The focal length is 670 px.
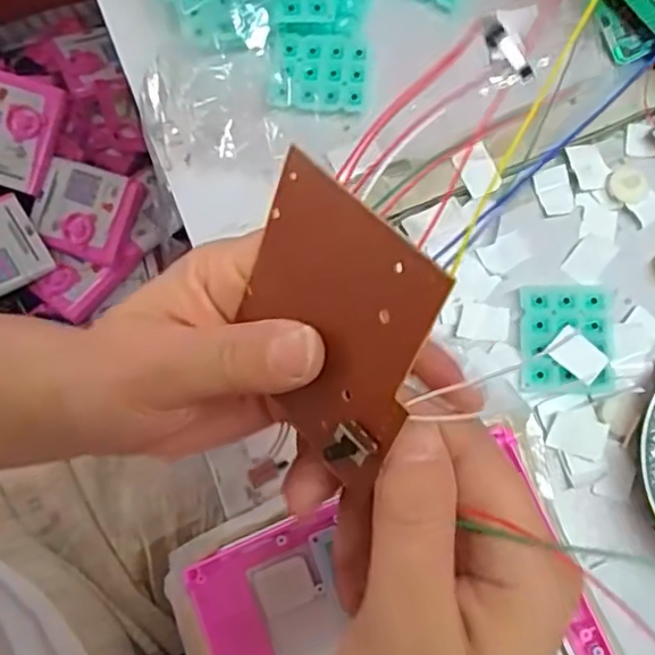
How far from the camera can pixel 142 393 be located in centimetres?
20.8

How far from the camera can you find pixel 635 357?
34.2cm

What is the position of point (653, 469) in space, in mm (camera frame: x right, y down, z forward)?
(168, 73, 319)

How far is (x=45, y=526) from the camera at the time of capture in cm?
44.2

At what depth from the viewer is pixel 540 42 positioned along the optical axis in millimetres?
394

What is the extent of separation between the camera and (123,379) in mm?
211

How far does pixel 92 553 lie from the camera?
16.78 inches

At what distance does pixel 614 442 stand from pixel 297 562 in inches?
6.80

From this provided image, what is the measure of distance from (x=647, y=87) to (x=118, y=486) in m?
0.41

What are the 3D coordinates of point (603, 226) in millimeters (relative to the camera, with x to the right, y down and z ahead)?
(162, -59, 367)

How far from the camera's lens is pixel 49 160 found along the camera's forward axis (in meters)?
1.07

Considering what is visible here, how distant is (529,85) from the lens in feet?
1.27

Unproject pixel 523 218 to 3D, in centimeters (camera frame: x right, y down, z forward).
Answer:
(11.6, -6.3, 37.6)

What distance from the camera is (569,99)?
38.4 cm
